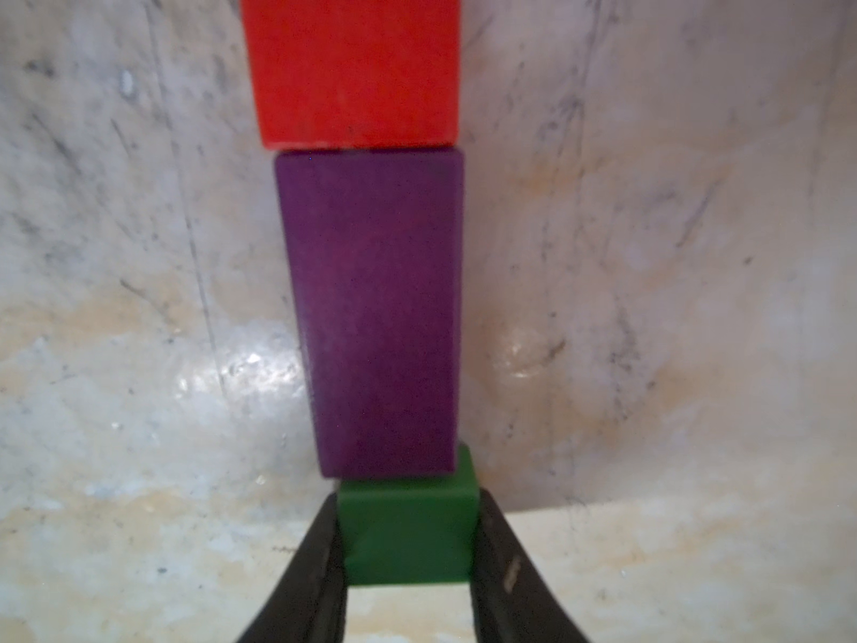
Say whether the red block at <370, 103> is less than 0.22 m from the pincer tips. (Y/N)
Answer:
Y
